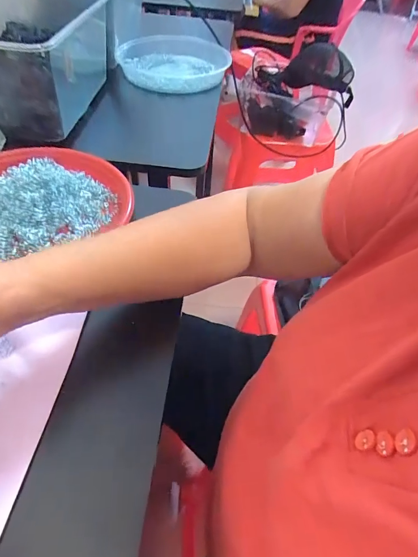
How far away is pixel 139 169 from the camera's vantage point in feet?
1.701

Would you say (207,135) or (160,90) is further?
(207,135)

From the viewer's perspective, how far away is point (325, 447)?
205mm

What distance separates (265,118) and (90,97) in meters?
0.639

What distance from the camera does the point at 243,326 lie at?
80.4cm

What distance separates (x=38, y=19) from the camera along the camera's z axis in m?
0.679

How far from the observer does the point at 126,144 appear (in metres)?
0.870

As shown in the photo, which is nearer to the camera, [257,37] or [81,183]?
[81,183]

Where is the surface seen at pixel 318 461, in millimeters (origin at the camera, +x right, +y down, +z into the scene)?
(63, 106, 205)

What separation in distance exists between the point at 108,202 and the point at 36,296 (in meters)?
0.230

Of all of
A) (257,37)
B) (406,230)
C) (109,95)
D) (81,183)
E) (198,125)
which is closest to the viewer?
(406,230)

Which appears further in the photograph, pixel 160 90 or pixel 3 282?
pixel 160 90

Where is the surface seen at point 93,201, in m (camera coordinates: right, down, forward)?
(-0.144, -0.095, 0.440)

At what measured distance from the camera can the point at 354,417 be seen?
20.2cm

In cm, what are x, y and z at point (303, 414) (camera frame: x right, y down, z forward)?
(6.2, 8.9, 23.1)

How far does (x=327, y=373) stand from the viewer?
0.233 m

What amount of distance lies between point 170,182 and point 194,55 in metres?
0.418

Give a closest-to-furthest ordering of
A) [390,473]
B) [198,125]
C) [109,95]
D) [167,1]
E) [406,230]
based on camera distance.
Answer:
[390,473] < [406,230] < [109,95] < [198,125] < [167,1]

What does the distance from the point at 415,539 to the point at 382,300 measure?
12.1 centimetres

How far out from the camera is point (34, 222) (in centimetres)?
39.9

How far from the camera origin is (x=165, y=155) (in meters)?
0.962

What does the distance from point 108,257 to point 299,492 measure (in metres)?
0.208

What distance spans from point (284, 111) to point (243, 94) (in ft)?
0.517
